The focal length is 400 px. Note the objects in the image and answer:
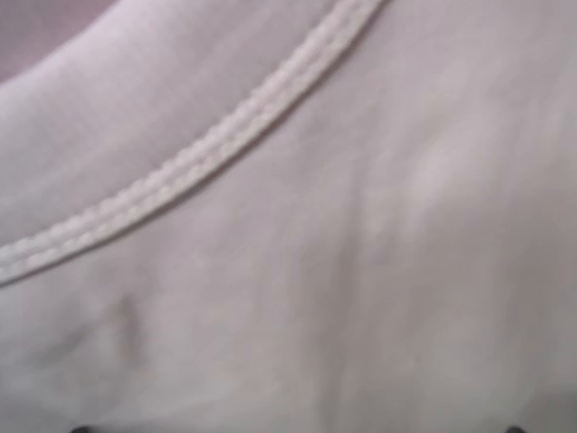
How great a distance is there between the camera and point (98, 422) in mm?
101

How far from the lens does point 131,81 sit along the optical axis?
0.225 ft

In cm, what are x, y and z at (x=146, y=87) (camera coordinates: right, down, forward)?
(-2.4, -2.1, 6.9)

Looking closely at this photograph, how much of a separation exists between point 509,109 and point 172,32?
0.231ft

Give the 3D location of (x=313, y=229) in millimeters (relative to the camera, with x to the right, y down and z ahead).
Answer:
(5, 3, 88)

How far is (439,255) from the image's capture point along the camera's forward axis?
0.095 meters

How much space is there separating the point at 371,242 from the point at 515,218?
0.115ft

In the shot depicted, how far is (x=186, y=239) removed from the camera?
8.4 cm

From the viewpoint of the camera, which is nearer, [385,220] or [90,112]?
[90,112]

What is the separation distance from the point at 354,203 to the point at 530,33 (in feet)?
0.161

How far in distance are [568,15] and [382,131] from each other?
0.150 feet

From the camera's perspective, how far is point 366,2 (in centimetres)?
7.4

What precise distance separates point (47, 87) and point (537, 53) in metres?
0.096

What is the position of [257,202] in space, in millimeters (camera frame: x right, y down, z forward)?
(-6, -3, 84)

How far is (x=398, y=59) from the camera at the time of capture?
81mm

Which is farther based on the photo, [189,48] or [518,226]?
[518,226]

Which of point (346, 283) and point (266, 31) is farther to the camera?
point (346, 283)

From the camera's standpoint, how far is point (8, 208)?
0.072 metres

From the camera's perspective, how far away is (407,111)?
84mm

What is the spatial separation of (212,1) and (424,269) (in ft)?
0.232

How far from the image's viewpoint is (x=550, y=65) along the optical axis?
0.086m
